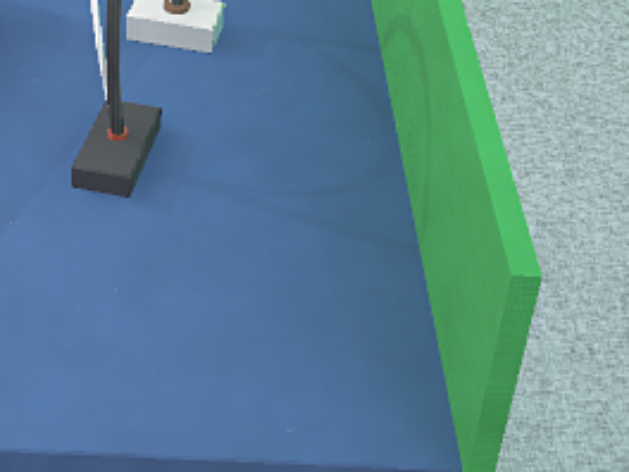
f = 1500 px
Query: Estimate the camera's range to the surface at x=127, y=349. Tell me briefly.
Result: It's 1.17 metres away.
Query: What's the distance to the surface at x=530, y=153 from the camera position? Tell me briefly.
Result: 2.90 metres from the camera.
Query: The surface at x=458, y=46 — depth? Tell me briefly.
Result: It's about 1.21 metres away.
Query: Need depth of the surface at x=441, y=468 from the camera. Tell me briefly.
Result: The camera is 1.12 metres from the surface at x=441, y=468.
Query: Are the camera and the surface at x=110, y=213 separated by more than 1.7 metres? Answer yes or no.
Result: No.
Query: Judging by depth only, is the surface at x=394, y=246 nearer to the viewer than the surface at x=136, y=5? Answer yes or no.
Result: Yes.
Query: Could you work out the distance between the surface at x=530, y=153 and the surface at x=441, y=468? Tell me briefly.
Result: Close to 1.84 metres.
